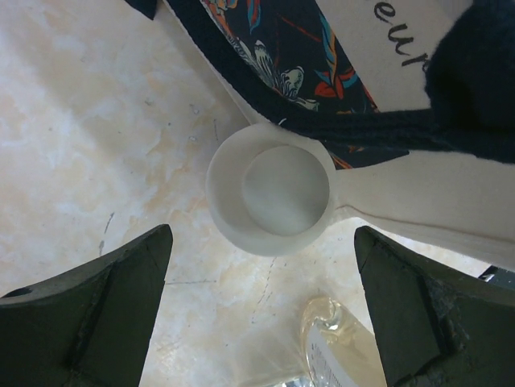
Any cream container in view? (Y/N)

Y.

